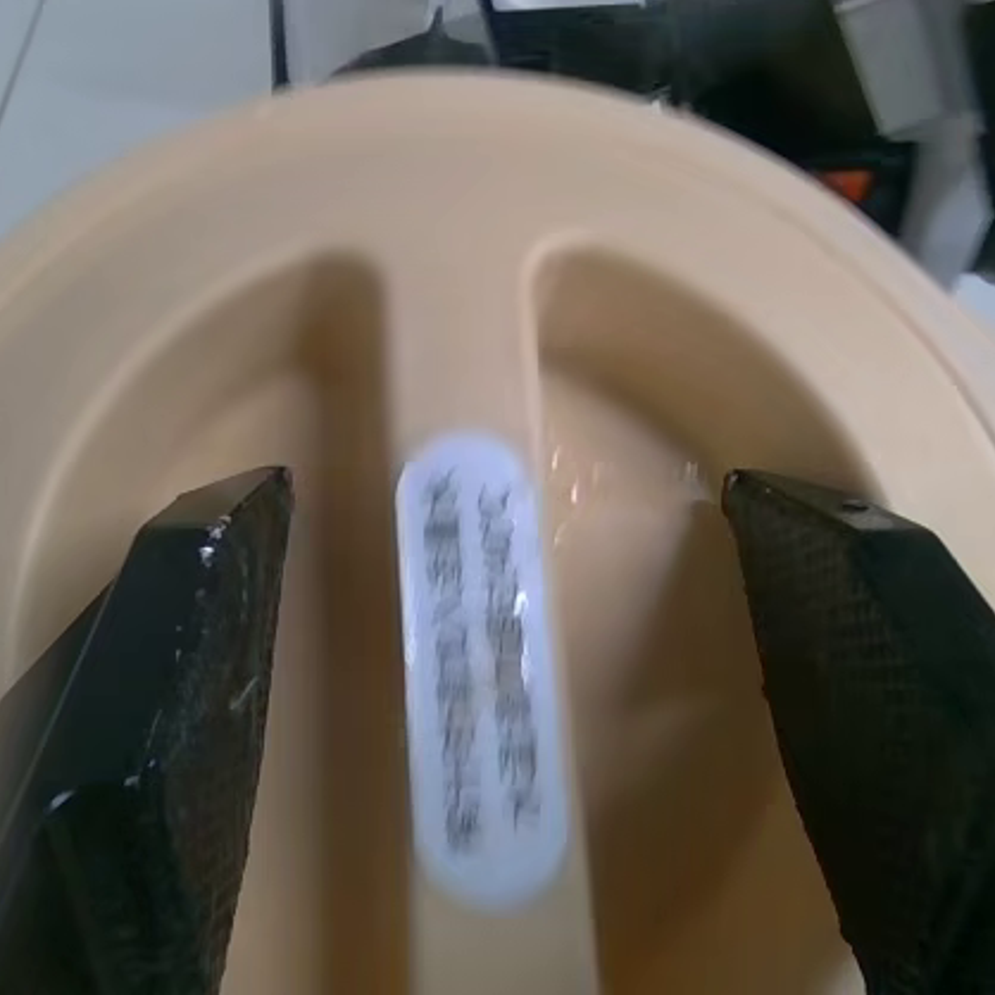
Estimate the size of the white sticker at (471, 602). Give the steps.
Real span: about 4.0 cm
Opposite edges: (457, 433), (498, 910)
Span in the image = sqrt((498 - 457)^2 + (910 - 433)^2) = 479 px
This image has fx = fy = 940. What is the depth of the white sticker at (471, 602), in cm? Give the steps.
Distance = focal length * real span / span in the image = 940 * 4.0 / 479 = 7.8 cm
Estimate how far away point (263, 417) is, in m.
0.112
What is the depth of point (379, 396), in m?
0.096
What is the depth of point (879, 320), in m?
0.108
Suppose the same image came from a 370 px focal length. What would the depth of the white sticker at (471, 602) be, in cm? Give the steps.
Distance = focal length * real span / span in the image = 370 * 4.0 / 479 = 3.1 cm
